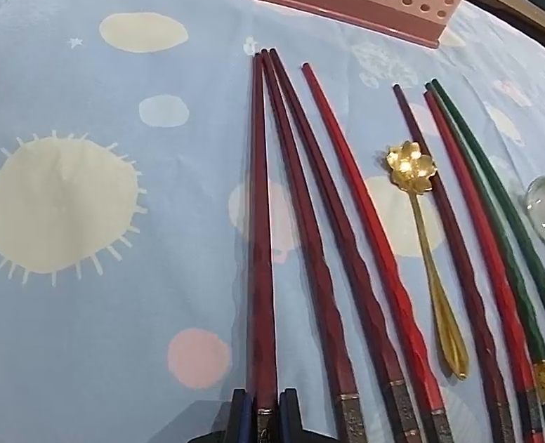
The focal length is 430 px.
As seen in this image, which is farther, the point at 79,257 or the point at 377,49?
the point at 377,49

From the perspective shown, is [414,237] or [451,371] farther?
[414,237]

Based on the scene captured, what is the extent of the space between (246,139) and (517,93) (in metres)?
0.290

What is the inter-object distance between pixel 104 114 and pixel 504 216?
21.1 cm

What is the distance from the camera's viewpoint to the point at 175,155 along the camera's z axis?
0.175m

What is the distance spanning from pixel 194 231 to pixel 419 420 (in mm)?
105

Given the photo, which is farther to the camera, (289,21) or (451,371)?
(289,21)

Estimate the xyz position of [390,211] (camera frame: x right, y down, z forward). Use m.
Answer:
(0.053, -0.005, 0.190)

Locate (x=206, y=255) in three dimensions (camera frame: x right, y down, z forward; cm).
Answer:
(-2.3, 1.2, 14.9)

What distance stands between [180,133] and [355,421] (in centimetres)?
13.5

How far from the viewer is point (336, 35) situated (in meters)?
0.285

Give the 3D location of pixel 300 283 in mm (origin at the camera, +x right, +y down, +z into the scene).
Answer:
(10, 22, 153)

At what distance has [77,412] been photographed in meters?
0.105

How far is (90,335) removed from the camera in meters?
0.121

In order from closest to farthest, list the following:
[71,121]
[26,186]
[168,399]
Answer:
1. [168,399]
2. [26,186]
3. [71,121]

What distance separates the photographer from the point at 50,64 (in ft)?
0.633

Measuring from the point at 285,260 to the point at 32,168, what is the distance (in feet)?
0.348

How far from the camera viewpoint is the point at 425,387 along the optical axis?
0.136m

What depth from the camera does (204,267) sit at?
14.6cm

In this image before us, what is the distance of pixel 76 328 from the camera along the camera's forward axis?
0.121m

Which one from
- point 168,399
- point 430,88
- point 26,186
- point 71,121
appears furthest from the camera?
point 430,88

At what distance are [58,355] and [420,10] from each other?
34.7 centimetres

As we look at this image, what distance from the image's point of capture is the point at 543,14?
669 mm
